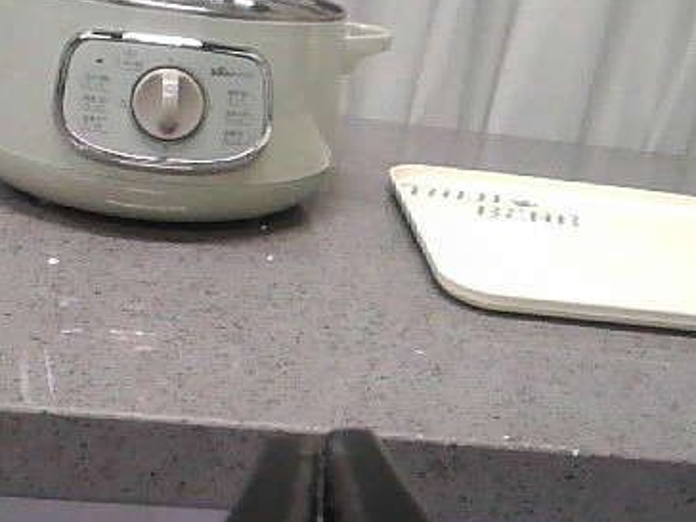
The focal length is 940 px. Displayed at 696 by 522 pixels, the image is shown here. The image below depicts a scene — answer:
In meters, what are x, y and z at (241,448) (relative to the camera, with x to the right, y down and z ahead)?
(-0.043, 0.075, 0.379)

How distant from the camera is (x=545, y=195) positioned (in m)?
0.759

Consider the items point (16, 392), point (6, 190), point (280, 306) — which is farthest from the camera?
point (6, 190)

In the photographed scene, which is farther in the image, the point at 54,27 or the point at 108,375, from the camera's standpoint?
the point at 54,27

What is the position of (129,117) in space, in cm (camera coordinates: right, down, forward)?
(-11.9, -7.8, 50.9)

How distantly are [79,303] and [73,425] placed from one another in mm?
102

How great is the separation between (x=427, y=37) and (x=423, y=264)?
0.450 metres

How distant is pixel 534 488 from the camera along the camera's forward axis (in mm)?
401

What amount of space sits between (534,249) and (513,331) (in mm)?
131

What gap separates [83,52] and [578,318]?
1.001ft

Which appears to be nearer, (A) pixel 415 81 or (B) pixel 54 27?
(B) pixel 54 27

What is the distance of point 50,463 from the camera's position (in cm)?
37.1

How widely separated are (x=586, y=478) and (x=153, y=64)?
300 mm

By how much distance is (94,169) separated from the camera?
523 mm

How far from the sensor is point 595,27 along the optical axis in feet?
3.189

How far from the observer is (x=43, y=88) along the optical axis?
0.516 m

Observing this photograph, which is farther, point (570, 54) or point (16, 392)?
point (570, 54)

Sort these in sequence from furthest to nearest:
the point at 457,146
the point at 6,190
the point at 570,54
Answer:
the point at 570,54 > the point at 457,146 > the point at 6,190

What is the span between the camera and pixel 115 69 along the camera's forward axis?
0.502m

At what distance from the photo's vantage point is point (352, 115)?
0.992 metres

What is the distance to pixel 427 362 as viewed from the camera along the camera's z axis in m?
0.453

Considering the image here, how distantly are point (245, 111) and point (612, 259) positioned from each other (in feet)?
0.872

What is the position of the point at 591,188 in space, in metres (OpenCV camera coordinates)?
(0.195, -0.058, 0.769)
